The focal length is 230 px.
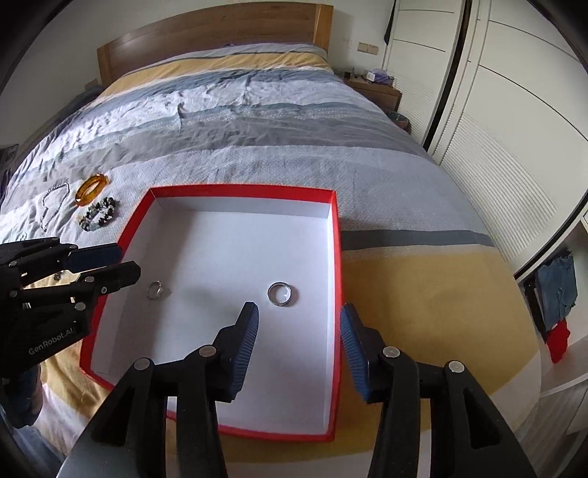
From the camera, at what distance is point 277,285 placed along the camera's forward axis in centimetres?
19.3

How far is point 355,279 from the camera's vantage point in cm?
19.6

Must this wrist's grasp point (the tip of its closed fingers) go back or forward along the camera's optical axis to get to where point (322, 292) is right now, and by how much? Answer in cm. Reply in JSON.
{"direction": "forward", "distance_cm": 6.2}

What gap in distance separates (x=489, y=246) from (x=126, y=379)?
15.49 inches

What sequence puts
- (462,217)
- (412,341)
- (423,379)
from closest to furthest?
(423,379) → (412,341) → (462,217)

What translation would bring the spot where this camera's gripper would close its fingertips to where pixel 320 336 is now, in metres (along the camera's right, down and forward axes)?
(0.016, 0.031, 0.041)

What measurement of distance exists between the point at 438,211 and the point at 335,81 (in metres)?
0.775

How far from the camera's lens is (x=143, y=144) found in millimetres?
339

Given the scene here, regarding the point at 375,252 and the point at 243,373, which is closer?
the point at 243,373

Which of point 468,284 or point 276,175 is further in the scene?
point 276,175

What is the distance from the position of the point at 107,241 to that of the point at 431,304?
367 millimetres

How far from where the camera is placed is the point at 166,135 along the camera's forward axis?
0.357 m

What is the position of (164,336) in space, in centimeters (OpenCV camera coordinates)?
(-11.6, 7.3, 15.9)

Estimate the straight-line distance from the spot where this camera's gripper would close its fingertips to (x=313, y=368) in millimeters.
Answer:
60

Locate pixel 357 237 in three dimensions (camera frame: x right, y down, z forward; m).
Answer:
(0.059, -0.013, 0.225)

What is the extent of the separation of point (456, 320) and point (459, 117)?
3.869ft

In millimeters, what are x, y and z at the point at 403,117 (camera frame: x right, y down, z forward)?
(708, -907, 1229)

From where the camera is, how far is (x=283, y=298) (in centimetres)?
18.7

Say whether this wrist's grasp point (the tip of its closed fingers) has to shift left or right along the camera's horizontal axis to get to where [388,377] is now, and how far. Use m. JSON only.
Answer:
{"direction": "right", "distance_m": 0.029}

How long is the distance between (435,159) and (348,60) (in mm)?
1061

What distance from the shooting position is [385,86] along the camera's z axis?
1.200 m

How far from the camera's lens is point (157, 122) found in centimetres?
41.7

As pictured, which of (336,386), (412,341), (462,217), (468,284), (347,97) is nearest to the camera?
(336,386)

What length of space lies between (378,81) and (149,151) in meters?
1.627

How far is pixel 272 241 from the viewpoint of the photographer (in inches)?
8.56

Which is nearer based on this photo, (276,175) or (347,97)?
(276,175)

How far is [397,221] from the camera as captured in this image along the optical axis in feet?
0.806
